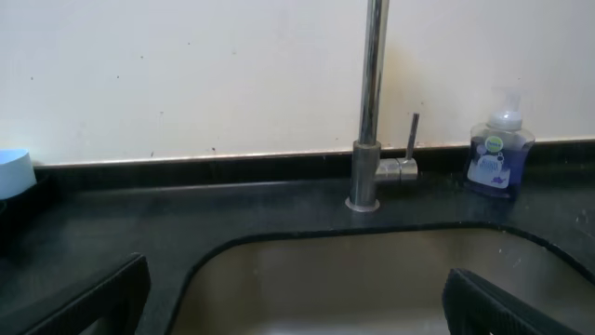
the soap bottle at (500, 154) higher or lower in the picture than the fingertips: higher
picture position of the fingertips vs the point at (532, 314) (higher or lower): higher
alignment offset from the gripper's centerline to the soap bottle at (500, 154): right by 28 centimeters and down by 11 centimeters
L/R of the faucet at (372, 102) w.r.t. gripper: right
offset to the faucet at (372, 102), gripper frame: right by 9 centimeters, down by 3 centimeters and forward by 30 centimeters
